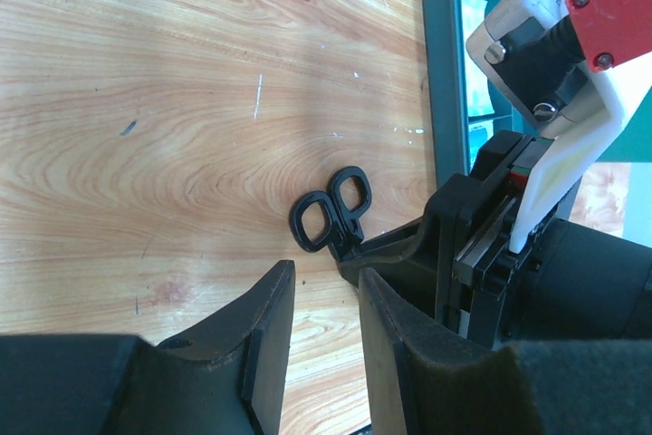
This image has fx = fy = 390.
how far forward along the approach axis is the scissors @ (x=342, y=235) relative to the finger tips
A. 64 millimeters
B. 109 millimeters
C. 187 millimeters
A
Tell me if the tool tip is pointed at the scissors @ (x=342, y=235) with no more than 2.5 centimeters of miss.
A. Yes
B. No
B
